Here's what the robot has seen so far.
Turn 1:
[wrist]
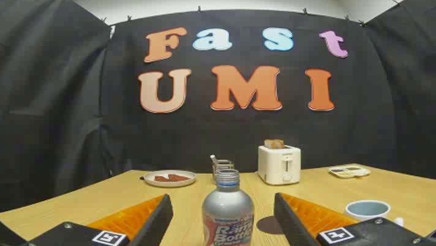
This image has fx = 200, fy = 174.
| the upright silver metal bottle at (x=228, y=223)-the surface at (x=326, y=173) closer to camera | upright silver metal bottle at (x=228, y=223) |
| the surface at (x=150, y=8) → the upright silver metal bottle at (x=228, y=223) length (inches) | 58.4 |
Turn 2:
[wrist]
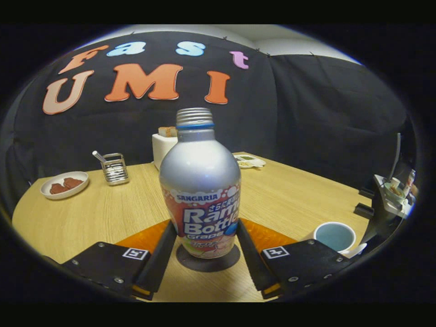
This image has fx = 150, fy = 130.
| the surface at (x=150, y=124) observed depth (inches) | 19.6 |
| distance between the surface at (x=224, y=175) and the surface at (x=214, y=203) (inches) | 0.9 |
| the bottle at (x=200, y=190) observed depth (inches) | 3.3 |
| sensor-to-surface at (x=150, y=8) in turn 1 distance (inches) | 44.5 |
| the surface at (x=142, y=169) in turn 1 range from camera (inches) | 32.8 |
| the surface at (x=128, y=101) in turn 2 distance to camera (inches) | 16.5 |
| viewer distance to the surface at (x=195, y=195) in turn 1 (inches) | 21.0 |
